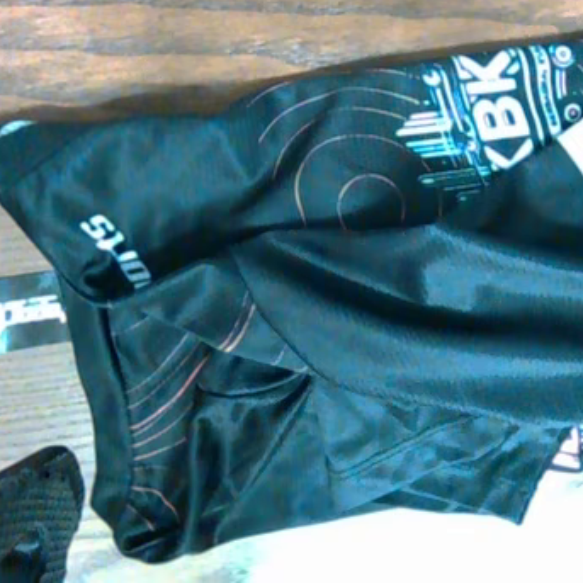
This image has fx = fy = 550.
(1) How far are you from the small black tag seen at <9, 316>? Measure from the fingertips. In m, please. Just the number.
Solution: 0.182
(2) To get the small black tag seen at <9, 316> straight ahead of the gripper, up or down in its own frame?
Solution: down
